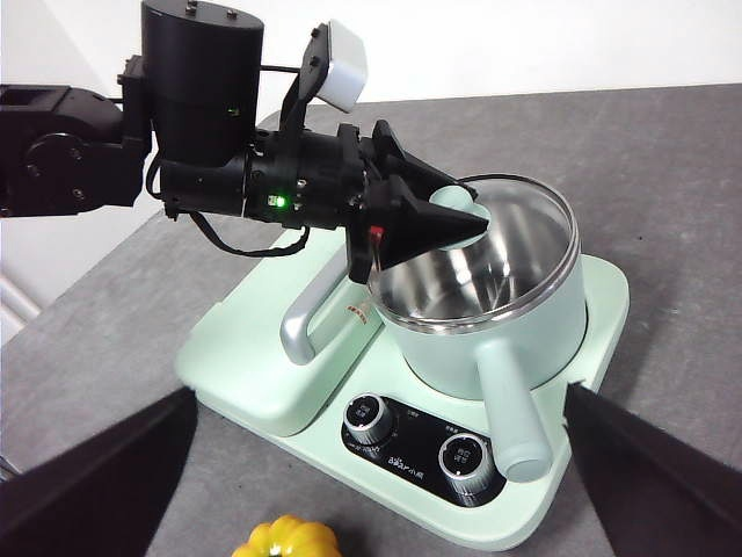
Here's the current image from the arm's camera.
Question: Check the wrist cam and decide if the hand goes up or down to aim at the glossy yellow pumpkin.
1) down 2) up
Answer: 1) down

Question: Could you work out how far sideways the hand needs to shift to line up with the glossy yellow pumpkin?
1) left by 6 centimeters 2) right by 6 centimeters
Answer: 1) left by 6 centimeters

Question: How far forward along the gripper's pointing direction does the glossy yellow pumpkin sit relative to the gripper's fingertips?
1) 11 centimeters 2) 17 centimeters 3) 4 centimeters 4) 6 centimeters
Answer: 2) 17 centimeters

